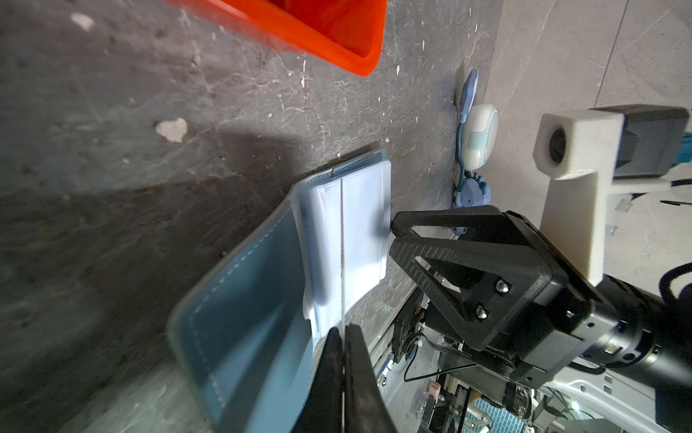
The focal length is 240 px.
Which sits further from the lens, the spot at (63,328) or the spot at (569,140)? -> The spot at (569,140)
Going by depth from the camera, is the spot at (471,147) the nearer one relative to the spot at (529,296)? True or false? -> False
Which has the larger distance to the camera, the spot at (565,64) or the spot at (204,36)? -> The spot at (565,64)
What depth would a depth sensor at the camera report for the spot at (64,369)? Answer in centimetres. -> Around 6.6 centimeters
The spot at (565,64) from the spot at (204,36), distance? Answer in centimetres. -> Around 63.1 centimeters
